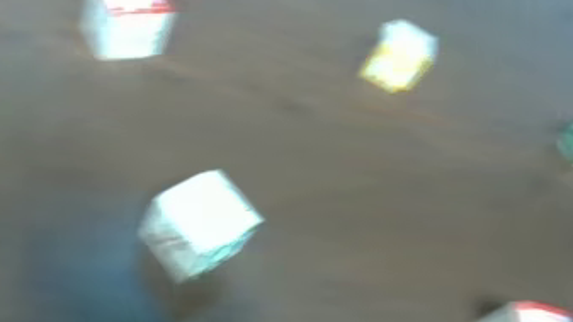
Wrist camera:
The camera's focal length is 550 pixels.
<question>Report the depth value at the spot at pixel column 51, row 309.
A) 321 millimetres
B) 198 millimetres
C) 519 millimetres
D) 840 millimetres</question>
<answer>B</answer>
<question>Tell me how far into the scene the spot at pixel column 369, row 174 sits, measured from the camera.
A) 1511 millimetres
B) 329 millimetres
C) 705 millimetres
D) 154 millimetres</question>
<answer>B</answer>
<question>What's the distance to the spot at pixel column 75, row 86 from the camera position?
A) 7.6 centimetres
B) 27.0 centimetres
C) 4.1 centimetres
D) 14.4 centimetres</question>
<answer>B</answer>
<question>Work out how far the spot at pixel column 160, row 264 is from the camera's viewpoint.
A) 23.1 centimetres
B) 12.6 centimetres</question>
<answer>A</answer>
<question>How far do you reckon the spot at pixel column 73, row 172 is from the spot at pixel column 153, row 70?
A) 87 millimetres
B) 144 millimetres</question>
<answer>A</answer>
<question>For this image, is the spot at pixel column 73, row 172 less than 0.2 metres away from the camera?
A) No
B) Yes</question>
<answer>A</answer>
